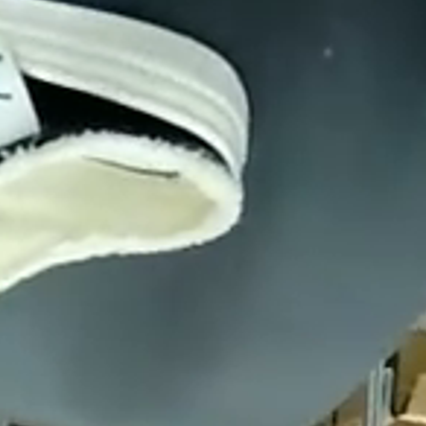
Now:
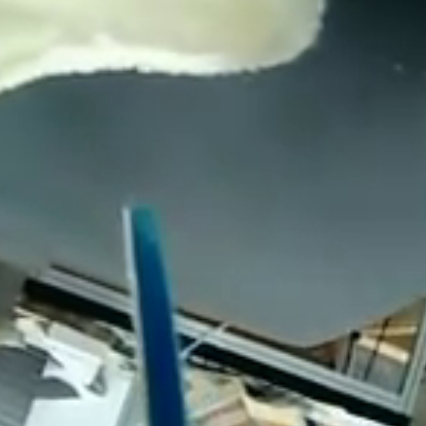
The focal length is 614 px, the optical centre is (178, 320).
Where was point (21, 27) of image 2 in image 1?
[34, 232]
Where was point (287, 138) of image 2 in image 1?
[221, 281]
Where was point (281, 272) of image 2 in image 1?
[230, 393]
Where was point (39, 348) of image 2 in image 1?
out of view
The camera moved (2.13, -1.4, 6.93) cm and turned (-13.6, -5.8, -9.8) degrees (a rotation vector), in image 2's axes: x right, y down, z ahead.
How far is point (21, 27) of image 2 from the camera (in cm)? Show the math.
Match in image 1: (34, 232)
Lens distortion: too large to triangulate
Estimated depth: about 15.8 cm
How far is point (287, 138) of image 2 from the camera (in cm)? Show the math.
Match in image 1: (221, 281)
Lens distortion: too large to triangulate
Estimated depth: about 27.5 cm
